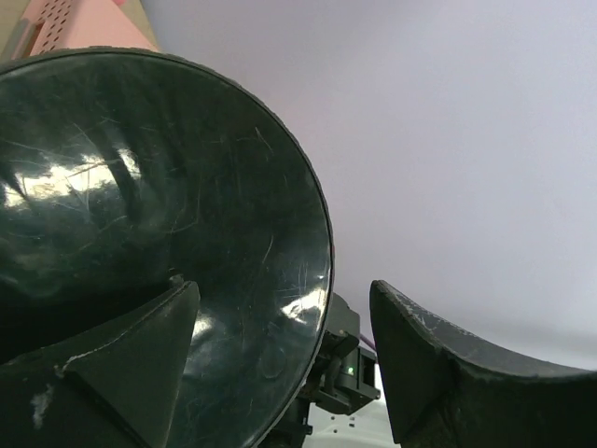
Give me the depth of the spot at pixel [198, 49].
Looks like 27.4 inches.
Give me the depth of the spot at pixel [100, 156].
Looks like 5.5 inches.
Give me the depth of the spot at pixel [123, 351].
Looks like 3.3 inches.
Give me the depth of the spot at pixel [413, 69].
Looks like 24.1 inches.
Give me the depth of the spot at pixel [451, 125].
Looks like 24.5 inches.
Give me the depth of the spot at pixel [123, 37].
Looks like 17.9 inches.
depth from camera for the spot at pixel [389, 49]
Estimated at 24.1 inches.
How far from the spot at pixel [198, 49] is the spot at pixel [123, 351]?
Straight line: 28.9 inches.
